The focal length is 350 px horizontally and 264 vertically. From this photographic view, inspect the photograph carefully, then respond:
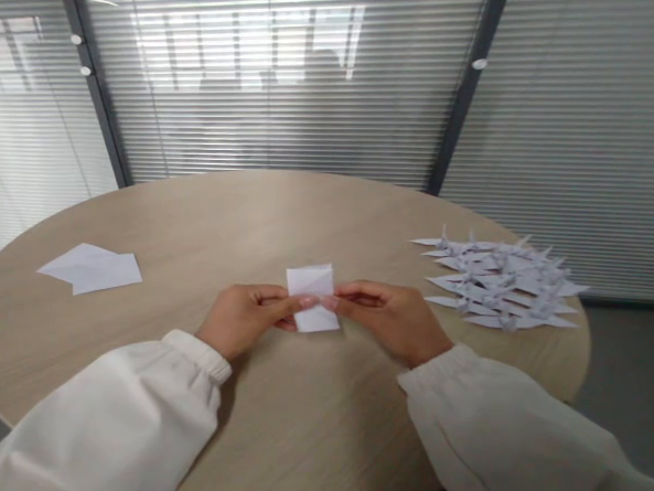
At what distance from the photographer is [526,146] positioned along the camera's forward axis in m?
1.174

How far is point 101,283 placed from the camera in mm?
435

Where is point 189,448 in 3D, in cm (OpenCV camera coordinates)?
(-9.6, 18.6, 25.0)

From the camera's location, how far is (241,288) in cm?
33.3

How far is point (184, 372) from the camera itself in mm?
262

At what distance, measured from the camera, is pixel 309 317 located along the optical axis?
357mm

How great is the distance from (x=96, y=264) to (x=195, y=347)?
0.303 metres

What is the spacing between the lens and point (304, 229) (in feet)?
2.086

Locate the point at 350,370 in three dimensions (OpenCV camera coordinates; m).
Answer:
(0.018, 0.155, 0.364)

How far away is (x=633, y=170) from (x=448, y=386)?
4.443 feet

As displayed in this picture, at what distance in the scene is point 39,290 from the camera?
15.92 inches

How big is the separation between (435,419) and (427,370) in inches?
1.63

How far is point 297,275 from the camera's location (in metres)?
0.341

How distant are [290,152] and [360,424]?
5.962ft

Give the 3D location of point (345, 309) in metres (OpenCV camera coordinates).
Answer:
(0.014, 0.077, 0.349)

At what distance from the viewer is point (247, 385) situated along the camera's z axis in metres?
0.335

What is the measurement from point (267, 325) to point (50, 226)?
1.724 ft

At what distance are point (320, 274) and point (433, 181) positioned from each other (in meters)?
1.021
